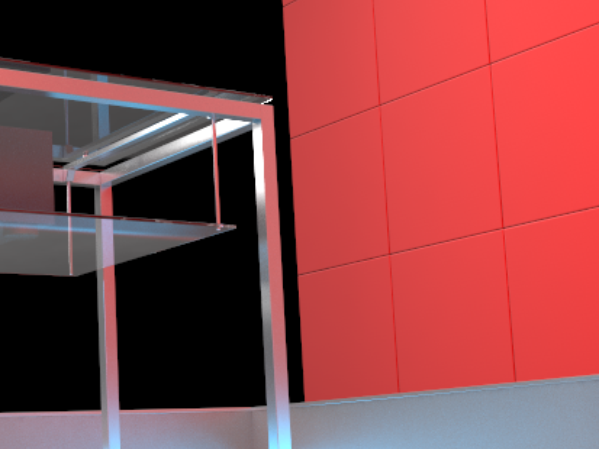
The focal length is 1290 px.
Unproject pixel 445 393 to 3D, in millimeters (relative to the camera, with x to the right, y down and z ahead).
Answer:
(318, 369, 2821)

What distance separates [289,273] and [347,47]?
0.81m

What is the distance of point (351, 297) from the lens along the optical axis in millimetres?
4345

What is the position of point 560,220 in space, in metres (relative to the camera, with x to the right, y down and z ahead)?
(0.73, -0.01, 3.65)

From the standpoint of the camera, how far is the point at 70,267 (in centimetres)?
226

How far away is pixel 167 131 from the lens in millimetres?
2196

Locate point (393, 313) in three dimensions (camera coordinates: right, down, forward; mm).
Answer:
(303, 289, 4178)

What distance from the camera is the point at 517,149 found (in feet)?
12.5

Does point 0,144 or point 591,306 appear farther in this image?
point 591,306

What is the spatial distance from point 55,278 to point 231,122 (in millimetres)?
2052

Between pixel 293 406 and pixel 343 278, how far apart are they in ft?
3.88

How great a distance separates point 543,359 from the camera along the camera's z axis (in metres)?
3.67

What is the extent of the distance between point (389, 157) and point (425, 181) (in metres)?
0.20

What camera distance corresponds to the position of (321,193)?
14.8 ft

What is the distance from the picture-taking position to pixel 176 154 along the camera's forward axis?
7.27 ft

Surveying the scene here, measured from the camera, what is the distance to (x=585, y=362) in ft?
11.6

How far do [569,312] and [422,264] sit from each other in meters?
0.61

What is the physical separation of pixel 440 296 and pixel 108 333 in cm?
181

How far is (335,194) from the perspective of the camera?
4.45 m
